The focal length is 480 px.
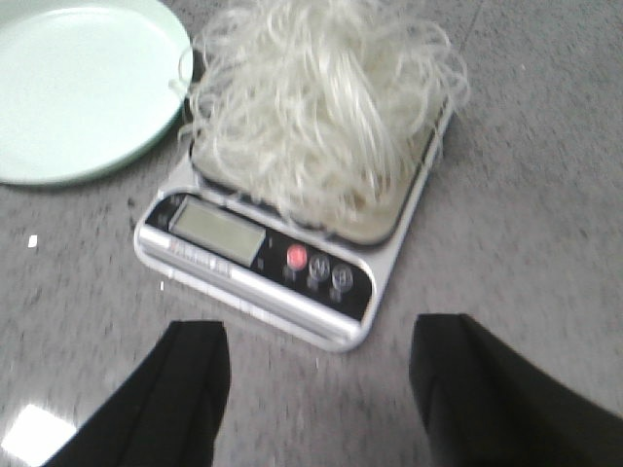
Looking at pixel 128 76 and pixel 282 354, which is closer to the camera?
pixel 282 354

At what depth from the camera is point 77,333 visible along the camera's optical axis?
10.92 inches

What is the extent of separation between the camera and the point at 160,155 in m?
0.34

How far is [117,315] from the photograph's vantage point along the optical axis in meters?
0.28

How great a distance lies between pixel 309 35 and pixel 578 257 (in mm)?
226

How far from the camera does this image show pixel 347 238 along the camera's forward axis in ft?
0.92

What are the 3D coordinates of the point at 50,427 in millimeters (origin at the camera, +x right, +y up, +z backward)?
(-136, -108, -254)

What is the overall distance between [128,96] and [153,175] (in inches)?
2.68

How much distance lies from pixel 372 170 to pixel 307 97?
5.1 cm

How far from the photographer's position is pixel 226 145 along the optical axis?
0.28 metres

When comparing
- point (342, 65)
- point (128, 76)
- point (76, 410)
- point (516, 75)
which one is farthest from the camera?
point (516, 75)

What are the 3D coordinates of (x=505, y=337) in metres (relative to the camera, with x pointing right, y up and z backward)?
(0.119, -0.069, -0.290)

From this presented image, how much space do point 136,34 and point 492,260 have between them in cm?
31.3

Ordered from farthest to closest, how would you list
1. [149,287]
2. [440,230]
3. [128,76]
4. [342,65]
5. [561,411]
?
1. [128,76]
2. [440,230]
3. [149,287]
4. [342,65]
5. [561,411]

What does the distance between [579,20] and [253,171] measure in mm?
343

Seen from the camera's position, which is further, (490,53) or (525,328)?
(490,53)

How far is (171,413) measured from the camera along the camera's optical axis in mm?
92

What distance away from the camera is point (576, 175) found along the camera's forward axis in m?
0.35

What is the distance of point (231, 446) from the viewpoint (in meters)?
0.26

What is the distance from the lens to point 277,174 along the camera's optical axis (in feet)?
0.87

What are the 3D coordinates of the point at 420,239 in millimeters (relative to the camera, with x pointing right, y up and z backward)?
(74, -12, -317)

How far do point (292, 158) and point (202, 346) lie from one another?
16.0 cm

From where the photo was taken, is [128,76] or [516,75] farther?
[516,75]
